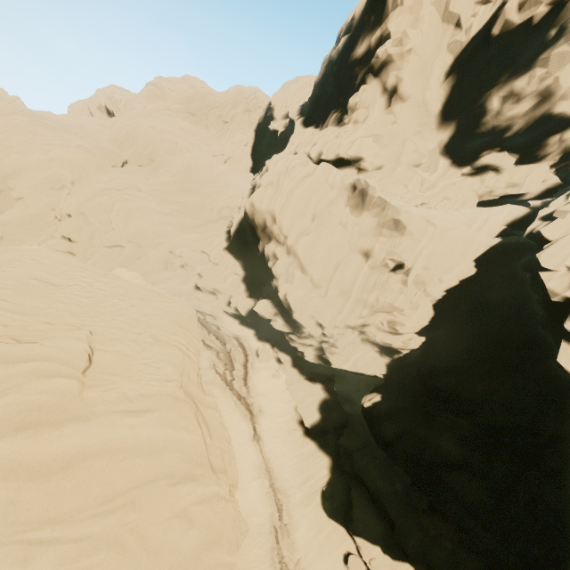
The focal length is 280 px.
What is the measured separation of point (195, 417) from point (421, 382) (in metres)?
13.7

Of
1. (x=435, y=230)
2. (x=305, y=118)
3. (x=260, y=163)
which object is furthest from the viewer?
(x=260, y=163)

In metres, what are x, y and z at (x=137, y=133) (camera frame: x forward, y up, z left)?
(41.25, 21.98, 21.33)

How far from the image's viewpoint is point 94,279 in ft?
61.5

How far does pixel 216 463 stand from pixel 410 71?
27.5 m

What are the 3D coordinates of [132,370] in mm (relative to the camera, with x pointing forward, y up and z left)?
(12031, -3628, 6448)

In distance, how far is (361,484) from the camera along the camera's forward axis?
20.3 meters

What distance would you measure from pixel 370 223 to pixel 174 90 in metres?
47.1

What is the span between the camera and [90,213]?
3155 cm

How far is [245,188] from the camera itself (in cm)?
3919

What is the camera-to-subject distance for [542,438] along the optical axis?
13281 mm

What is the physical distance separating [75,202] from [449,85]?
37.6m

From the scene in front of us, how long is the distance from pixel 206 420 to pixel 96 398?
209 inches

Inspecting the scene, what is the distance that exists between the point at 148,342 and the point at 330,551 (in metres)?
17.5

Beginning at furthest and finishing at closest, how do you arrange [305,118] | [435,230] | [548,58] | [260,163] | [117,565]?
[260,163] → [305,118] → [548,58] → [435,230] → [117,565]

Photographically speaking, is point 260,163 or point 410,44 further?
point 260,163

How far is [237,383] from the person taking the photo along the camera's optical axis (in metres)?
25.3

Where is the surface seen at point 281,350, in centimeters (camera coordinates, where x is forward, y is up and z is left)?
(2847, -654, 31)

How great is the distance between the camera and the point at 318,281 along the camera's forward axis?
23.2m

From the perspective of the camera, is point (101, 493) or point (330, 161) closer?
point (101, 493)

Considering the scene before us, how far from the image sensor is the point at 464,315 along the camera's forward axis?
19.2 m

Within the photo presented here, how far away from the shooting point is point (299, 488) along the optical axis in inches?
802
